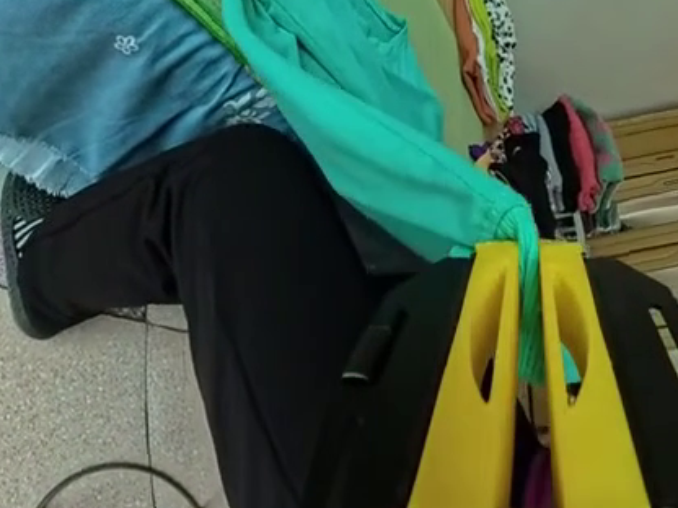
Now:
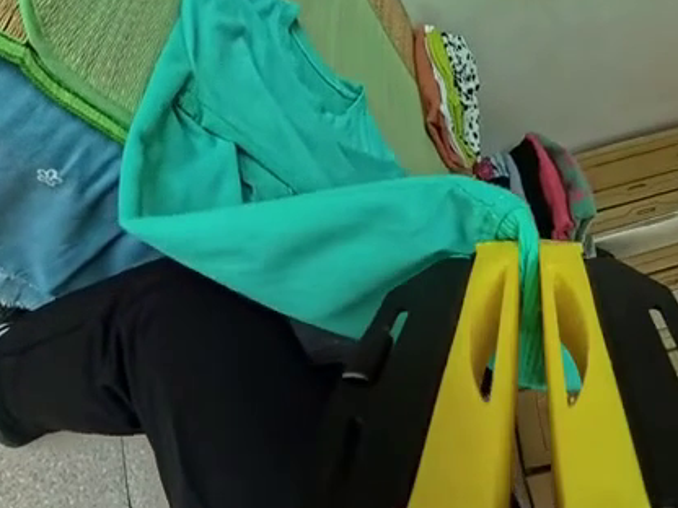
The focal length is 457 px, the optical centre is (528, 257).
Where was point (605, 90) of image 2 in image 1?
[639, 59]
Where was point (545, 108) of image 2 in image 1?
[579, 69]
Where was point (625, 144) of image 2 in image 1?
[655, 115]
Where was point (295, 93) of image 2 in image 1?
[347, 13]
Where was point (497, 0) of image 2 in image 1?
out of view
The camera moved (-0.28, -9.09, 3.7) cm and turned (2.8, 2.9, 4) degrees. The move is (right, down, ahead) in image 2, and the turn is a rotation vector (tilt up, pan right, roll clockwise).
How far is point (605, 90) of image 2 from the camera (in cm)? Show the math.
Match in image 1: (639, 59)
Lens distortion: too large to triangulate
Estimated depth ≈ 213.8 cm
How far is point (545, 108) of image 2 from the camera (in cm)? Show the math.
Match in image 1: (579, 69)
Lens distortion: too large to triangulate
Estimated depth ≈ 217.6 cm
